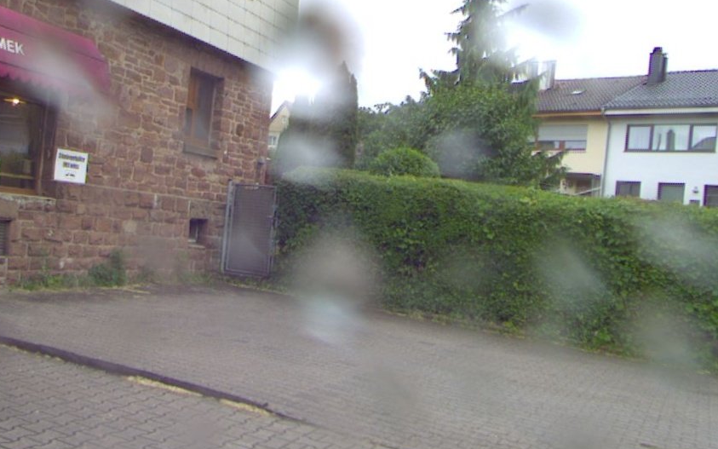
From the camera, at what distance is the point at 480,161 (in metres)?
19.2

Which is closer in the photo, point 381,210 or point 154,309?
point 154,309

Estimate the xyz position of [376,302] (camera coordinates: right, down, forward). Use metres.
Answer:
(0.23, 1.19, 13.34)

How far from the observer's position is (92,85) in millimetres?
10128

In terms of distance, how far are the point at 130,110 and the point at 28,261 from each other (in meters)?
2.92

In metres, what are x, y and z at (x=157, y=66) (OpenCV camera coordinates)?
(-3.09, -2.34, 12.62)

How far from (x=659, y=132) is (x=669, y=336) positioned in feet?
106

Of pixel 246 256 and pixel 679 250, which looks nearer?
pixel 679 250

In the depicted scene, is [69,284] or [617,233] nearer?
[69,284]

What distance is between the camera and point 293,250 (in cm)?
1397

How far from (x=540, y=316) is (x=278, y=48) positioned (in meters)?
6.79

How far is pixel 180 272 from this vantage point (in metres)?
13.4

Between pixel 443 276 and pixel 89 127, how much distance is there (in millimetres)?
5672

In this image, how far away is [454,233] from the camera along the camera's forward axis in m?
13.0

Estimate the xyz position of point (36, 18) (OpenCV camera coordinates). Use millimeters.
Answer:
(-4056, -2497, 10141)

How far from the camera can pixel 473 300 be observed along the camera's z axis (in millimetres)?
12914

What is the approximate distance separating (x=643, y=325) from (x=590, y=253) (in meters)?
1.17

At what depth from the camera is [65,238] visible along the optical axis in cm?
1085

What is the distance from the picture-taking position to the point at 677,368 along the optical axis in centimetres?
1171

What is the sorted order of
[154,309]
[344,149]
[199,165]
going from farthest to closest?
[344,149] > [199,165] > [154,309]

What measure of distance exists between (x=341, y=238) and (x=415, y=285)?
1.43 meters

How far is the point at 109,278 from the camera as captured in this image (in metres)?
11.5

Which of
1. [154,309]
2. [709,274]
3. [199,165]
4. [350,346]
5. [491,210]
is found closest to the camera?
[350,346]
